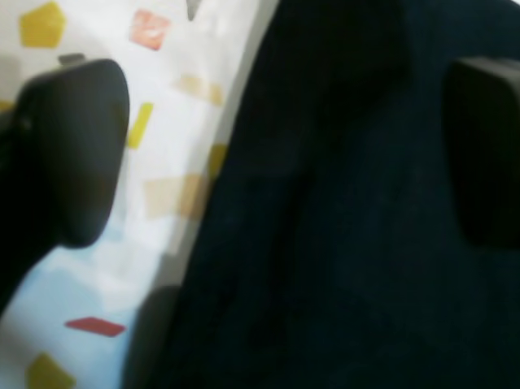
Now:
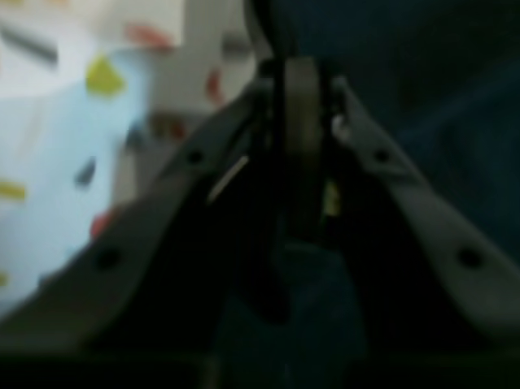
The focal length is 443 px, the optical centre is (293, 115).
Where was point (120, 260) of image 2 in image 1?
on the gripper
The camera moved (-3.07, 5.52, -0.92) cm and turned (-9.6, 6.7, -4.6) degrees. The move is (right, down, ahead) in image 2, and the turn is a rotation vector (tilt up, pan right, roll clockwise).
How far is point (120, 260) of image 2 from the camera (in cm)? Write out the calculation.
Same point in image 1: it moves with the camera, so can't triangulate
Estimated depth ≈ 6.4 cm
